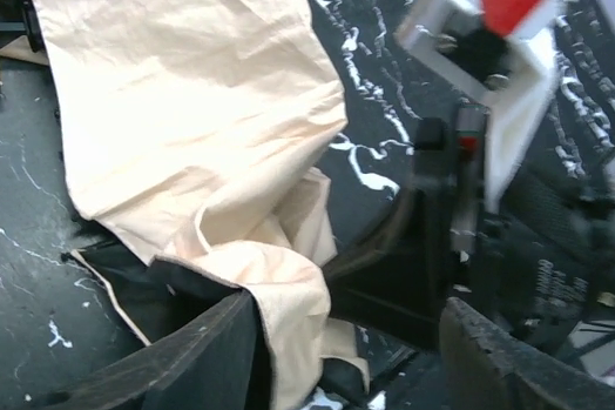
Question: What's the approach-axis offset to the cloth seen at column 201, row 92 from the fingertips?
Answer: Looks like 138 millimetres.

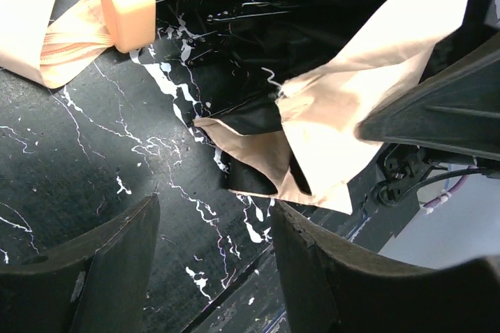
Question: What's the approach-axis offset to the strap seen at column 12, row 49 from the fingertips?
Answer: Looks like 66 millimetres.

